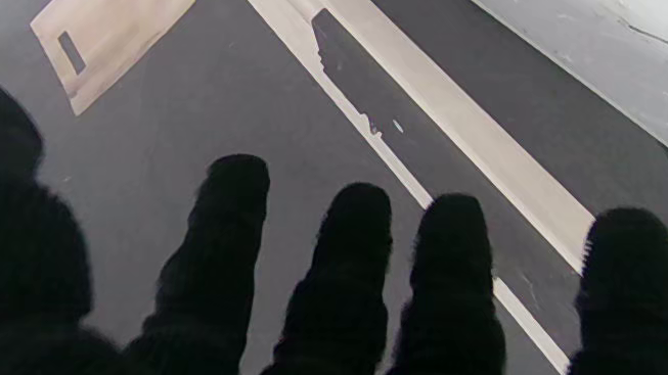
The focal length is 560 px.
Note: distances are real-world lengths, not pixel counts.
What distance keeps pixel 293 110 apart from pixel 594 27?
30.8 centimetres

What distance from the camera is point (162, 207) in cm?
59.5

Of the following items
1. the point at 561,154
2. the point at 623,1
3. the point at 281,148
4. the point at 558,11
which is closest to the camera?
the point at 623,1

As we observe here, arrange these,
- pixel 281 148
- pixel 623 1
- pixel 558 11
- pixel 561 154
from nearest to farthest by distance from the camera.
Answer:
1. pixel 623 1
2. pixel 558 11
3. pixel 561 154
4. pixel 281 148

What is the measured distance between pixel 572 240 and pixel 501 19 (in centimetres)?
16.9

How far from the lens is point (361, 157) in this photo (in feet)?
1.806

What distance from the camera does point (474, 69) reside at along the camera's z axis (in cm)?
47.0

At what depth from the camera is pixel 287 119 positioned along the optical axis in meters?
0.584

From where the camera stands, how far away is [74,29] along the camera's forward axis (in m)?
0.697

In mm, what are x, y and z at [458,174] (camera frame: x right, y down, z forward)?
(102, -13, 496)

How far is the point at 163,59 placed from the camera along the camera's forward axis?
0.646 m

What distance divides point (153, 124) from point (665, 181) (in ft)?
1.584

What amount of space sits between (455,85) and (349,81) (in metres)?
0.120

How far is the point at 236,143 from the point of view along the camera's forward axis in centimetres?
59.2

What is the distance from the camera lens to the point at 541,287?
44.2 cm

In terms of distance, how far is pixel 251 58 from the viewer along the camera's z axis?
2.005 ft

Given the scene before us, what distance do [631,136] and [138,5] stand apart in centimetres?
55.9

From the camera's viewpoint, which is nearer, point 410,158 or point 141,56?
point 410,158

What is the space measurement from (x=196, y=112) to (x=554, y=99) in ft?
1.179

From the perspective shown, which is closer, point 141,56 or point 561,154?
point 561,154

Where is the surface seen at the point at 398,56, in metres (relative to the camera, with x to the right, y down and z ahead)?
(0.054, -0.114, 0.490)

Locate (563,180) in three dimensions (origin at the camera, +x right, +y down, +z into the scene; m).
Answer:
(0.169, -0.008, 0.457)
